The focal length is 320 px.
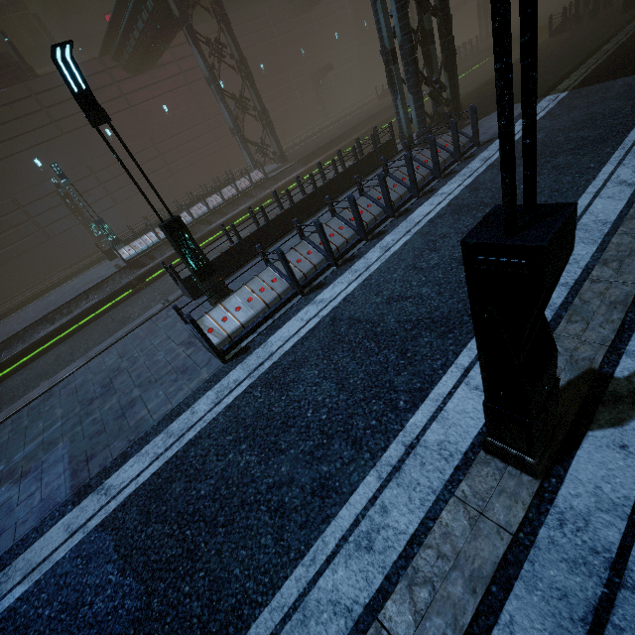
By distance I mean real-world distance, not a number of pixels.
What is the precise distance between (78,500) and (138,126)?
3357cm

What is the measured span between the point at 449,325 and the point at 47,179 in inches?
1333

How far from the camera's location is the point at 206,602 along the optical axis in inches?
129

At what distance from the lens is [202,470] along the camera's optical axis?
182 inches

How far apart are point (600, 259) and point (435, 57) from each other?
13072 millimetres

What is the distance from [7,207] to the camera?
24656 millimetres

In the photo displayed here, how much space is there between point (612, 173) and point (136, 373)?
1128 cm

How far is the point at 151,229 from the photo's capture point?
62.6 ft

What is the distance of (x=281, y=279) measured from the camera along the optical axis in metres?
7.51

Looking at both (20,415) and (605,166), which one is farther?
(20,415)

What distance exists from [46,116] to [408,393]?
34748mm

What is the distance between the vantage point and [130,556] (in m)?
4.02

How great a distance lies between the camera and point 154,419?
237 inches

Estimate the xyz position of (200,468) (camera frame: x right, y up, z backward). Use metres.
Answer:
(-1.71, -2.22, -4.66)

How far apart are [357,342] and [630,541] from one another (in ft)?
12.1

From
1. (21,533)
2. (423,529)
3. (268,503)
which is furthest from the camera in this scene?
(21,533)

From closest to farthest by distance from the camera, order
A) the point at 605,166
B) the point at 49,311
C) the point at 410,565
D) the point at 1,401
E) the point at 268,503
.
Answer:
the point at 410,565 → the point at 268,503 → the point at 605,166 → the point at 1,401 → the point at 49,311

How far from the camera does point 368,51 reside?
4231cm

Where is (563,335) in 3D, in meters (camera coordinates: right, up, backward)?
(3.14, -0.23, -4.05)

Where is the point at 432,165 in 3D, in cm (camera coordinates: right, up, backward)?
(357, 474, -989)

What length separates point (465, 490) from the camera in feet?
10.3

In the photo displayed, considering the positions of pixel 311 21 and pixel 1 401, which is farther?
pixel 311 21

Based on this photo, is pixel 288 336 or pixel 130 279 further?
pixel 130 279
